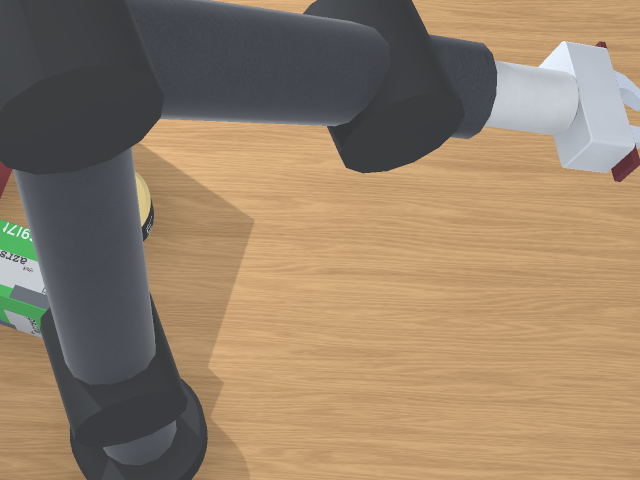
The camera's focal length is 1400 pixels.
Query: How far away from the viewer does the spot at (27,305) sit? Reply in plain English.
Result: I'd estimate 114 centimeters.
Query: whats closer to the camera the spot at (154,261) or the spot at (203,21)
Reply in plain English.
Result: Pretty sure it's the spot at (203,21).
Query: farther from camera: the spot at (102,252) than the spot at (7,249)? Return a boolean.
Result: False
Query: In three-dimensional space, how far apart are the spot at (193,447) and the spot at (203,21)? Reply in plain English.
Result: My estimate is 50 centimeters.
Query: Could you work out the distance between the spot at (27,305) and the spot at (102,252)? Reply in plain English.
Result: My estimate is 37 centimeters.
Query: How far back from the lens is the spot at (193,447)? Reply in plain English.
Result: Approximately 112 centimeters.
